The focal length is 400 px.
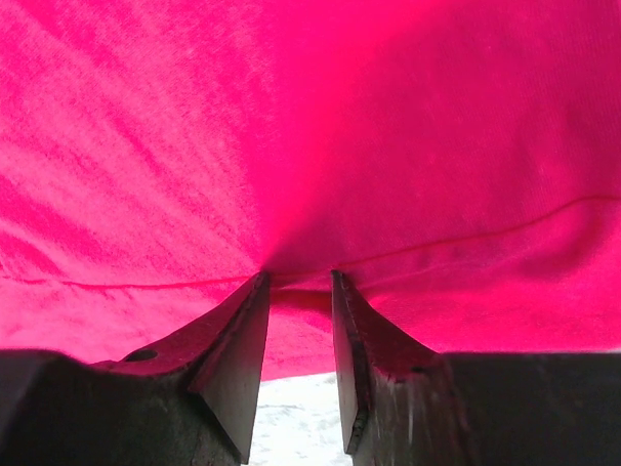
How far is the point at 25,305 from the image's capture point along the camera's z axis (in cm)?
17.4

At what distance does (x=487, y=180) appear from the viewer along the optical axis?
0.119m

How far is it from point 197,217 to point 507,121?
99 mm

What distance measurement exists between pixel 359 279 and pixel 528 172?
0.208 feet

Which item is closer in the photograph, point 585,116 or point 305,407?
point 585,116

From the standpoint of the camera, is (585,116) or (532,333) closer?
(585,116)

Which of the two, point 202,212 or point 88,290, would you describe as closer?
point 202,212

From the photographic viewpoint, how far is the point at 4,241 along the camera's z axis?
0.151 meters

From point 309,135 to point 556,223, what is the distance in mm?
81

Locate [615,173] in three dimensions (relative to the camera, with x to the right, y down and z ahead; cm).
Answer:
(8.6, -1.7, 11.2)

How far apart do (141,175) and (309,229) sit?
5.7 centimetres

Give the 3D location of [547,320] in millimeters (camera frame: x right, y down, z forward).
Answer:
(90, 33, 150)

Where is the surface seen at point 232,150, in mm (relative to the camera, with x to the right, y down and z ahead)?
(-23, -25, 121)

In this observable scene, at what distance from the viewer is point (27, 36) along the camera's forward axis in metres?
0.108

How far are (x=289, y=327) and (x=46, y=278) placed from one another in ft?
0.327

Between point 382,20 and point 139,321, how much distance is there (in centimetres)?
14.5

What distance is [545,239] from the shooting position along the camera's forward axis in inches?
5.00

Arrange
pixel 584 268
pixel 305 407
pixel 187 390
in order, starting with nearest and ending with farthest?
pixel 187 390 < pixel 584 268 < pixel 305 407

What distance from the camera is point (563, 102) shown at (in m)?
0.104

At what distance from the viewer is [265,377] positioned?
0.191m

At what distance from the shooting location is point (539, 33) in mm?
95

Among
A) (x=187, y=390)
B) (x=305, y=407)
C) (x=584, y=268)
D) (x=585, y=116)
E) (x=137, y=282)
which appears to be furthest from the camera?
(x=305, y=407)

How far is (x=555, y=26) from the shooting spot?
9.3 cm
